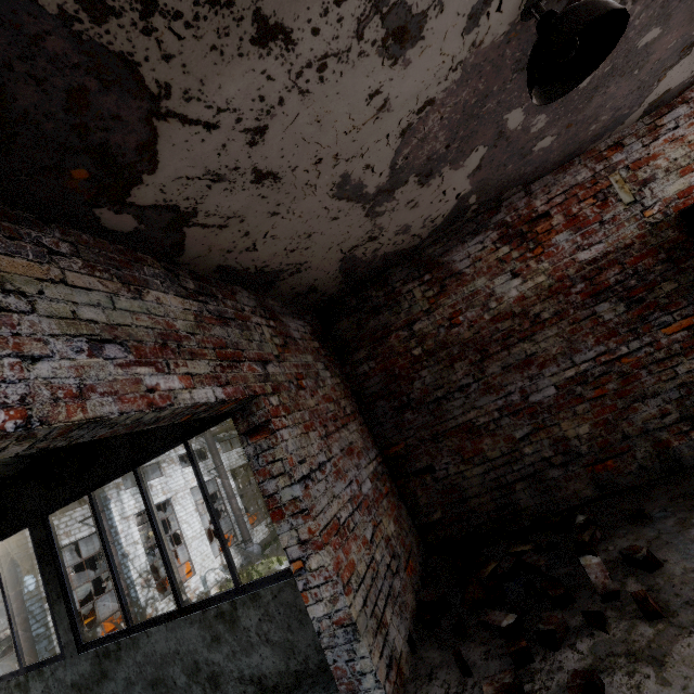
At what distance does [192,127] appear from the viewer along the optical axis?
1.53m

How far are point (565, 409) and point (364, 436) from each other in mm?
2138

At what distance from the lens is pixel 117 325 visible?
66.6 inches

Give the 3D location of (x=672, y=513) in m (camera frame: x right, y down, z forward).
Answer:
(2.61, 1.33, 2.78)

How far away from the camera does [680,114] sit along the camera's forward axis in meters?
3.42

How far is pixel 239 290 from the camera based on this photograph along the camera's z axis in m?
2.98

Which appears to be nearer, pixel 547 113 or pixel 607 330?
pixel 547 113

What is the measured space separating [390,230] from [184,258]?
188 cm

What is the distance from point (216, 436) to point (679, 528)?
31062 mm

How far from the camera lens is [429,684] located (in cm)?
228

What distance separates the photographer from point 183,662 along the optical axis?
322 cm

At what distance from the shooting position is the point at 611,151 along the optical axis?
11.8 ft

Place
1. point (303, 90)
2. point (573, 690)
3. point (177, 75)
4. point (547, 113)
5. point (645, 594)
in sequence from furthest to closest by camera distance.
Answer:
point (547, 113) → point (645, 594) → point (573, 690) → point (303, 90) → point (177, 75)

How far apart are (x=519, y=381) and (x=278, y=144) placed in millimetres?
3299

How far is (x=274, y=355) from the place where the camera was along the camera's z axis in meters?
2.99

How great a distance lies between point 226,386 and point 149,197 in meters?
1.13

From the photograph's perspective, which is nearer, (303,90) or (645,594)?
(303,90)

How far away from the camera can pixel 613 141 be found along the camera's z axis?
3594 mm

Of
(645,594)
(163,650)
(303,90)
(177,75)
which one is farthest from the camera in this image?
(163,650)

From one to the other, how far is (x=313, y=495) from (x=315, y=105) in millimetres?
2376

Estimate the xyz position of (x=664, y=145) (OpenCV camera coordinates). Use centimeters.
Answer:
(316, -200, 345)

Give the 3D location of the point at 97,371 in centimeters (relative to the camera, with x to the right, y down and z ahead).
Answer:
(-107, 10, 148)

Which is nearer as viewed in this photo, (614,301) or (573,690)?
(573,690)
